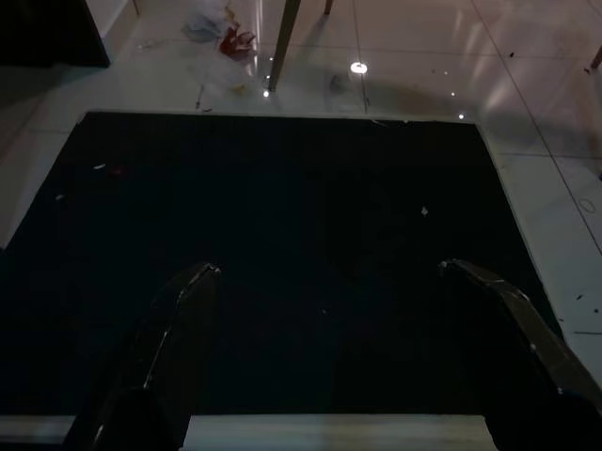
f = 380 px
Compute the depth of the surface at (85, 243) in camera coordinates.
37.1 in.

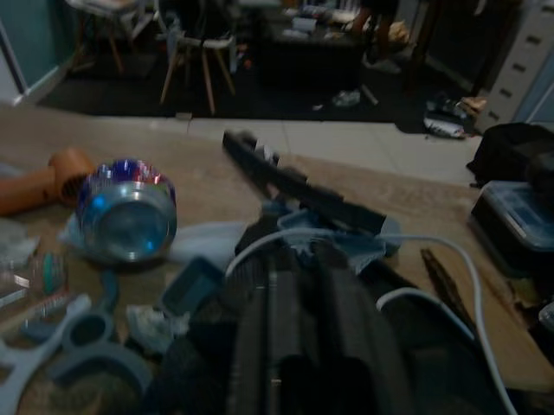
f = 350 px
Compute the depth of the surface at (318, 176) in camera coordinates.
16.3 in.

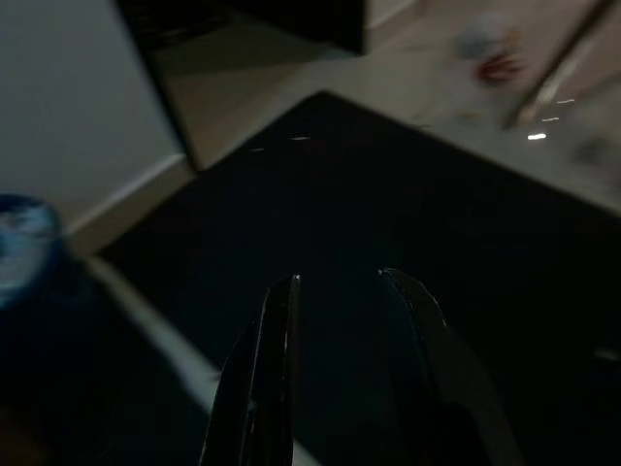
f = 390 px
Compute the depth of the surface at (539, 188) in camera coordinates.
40.6 in.

